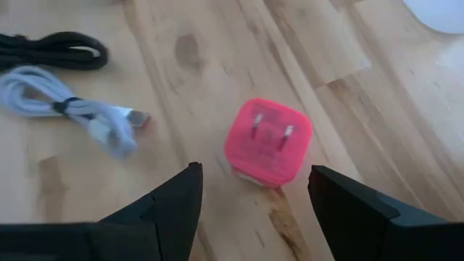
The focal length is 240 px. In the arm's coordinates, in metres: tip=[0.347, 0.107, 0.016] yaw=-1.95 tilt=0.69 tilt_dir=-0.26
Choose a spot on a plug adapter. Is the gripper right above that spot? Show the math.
Plug adapter: at (268, 142)
Going straight down, the gripper lands at: (259, 173)
Error right in the picture ≈ 0.005 m
Error up in the picture ≈ 0.015 m
Picture right, in the arm's axes = (cos(yaw), sin(yaw)) = (cos(-1.95), sin(-1.95)) = (-0.370, -0.929)
Picture up, in the arm's axes = (-sin(yaw), cos(yaw)) = (0.929, -0.370)
Move = error right · picture right + error up · picture up = 0.005 · (-0.370, -0.929) + 0.015 · (0.929, -0.370) = (0.012, -0.010) m
Goal = tip + move = (0.347, 0.107) + (0.012, -0.010) = (0.359, 0.097) m
Length of the move = √(0.012² + (-0.010)²) = 0.016 m
Lined up (within 0.02 m)? 0.016 < 0.02, so yes
